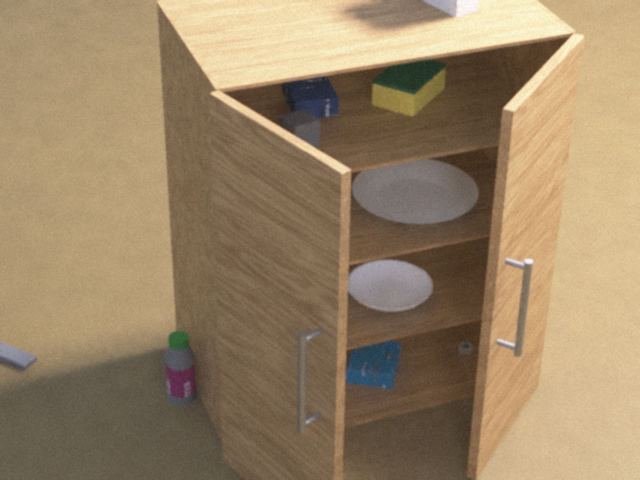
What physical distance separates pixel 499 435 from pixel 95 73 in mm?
1401

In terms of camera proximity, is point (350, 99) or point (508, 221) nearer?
point (508, 221)

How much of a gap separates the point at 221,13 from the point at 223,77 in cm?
18.8

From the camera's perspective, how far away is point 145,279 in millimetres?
2311

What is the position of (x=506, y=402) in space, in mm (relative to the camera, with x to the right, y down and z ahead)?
(267, 232, 1940)

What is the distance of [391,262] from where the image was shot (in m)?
2.058

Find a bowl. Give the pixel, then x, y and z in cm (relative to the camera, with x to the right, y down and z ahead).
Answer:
[389, 285], at (10.4, 6.8, 203.7)

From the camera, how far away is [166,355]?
2006 mm

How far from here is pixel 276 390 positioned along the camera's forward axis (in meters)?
1.744

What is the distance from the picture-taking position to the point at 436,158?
2072mm

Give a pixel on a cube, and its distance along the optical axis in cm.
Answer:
[302, 126], 177.1 cm

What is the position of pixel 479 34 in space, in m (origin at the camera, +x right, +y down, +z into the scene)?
(0.207, -0.266, 1.759)

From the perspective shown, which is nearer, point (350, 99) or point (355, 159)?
point (355, 159)

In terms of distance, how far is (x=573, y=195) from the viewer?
8.381 feet

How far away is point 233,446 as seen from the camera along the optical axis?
6.223 feet

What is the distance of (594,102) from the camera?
2868 millimetres

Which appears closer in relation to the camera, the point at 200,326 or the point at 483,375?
the point at 483,375

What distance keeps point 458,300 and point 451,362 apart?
0.150 metres

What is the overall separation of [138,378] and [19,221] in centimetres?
51.4
